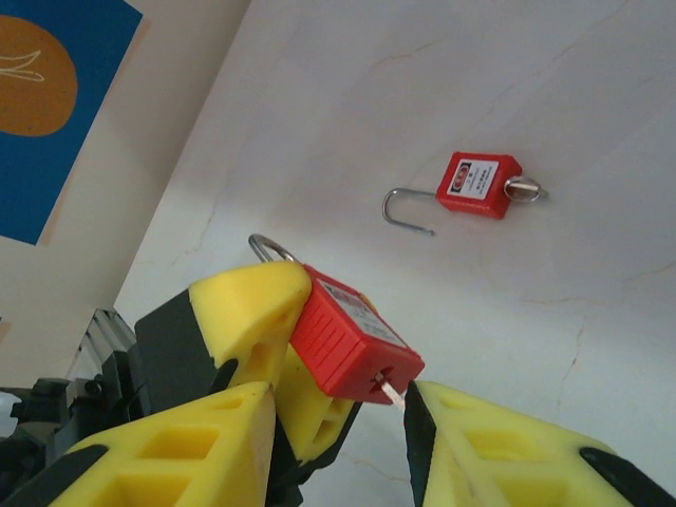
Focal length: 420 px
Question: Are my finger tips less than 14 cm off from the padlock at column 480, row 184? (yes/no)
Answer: No

